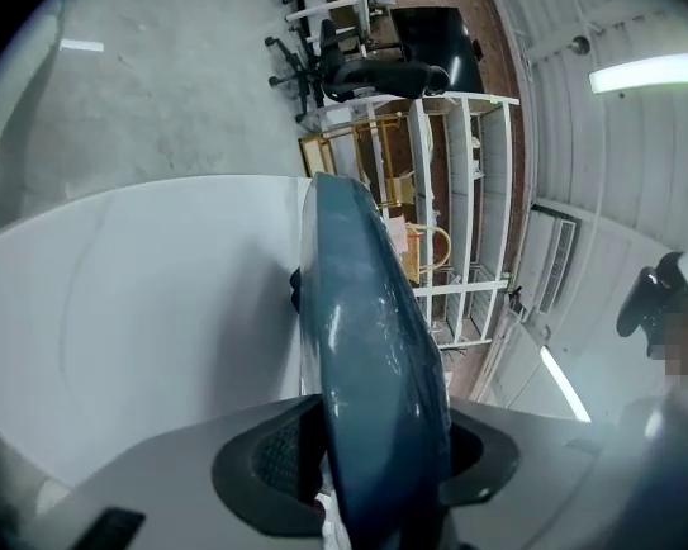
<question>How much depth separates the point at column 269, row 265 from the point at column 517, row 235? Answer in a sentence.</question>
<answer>Subtracting the depth of the point at column 269, row 265 from that of the point at column 517, row 235 gives 1.67 m.</answer>
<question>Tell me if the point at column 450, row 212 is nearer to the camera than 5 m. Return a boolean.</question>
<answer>true</answer>
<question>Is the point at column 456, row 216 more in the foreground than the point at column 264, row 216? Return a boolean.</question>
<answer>false</answer>
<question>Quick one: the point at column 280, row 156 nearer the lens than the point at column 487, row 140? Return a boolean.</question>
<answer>true</answer>
